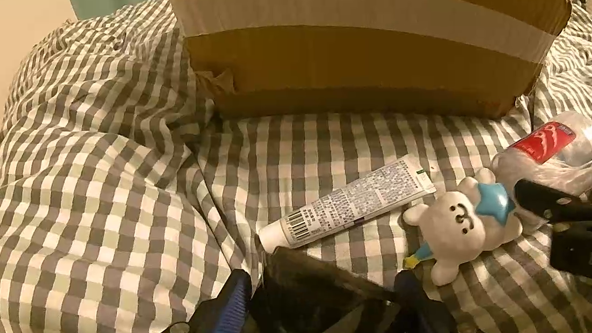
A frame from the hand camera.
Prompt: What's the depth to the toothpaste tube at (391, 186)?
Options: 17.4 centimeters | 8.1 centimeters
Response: 17.4 centimeters

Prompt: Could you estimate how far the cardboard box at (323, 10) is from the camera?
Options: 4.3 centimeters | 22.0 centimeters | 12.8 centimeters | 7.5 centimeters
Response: 12.8 centimeters

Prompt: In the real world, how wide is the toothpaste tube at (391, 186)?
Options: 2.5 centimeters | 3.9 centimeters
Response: 2.5 centimeters

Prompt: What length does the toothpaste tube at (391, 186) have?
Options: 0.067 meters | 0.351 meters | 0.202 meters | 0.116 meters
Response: 0.116 meters

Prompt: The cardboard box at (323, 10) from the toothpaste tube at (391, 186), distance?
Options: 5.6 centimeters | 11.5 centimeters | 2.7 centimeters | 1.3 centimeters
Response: 11.5 centimeters

